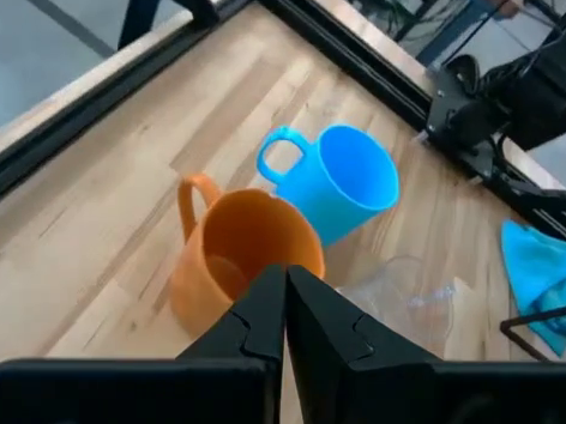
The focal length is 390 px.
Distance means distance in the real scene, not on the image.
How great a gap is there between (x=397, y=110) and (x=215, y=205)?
17.08 inches

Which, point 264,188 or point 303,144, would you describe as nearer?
point 303,144

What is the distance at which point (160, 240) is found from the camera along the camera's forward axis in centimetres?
31.8

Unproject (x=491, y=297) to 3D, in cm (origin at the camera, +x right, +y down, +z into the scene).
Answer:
(26.1, 10.8, 50.5)

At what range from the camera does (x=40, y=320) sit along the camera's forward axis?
24.9 centimetres

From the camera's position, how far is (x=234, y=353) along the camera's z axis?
60mm

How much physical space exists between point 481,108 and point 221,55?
1.198 feet

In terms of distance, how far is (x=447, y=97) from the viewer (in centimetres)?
62.8

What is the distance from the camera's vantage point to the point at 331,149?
0.372 m

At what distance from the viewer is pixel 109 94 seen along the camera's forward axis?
0.347m

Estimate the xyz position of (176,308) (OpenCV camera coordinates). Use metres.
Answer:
(-0.080, 0.073, 0.287)

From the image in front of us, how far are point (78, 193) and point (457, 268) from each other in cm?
43.8

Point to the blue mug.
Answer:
[341,182]

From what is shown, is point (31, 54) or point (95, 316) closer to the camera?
point (95, 316)

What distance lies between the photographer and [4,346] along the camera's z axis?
0.233m

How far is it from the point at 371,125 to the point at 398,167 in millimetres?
71

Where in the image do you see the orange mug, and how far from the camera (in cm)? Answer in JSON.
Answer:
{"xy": [241, 255], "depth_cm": 32.7}

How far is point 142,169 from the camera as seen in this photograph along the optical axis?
0.339 m

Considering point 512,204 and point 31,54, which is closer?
point 512,204
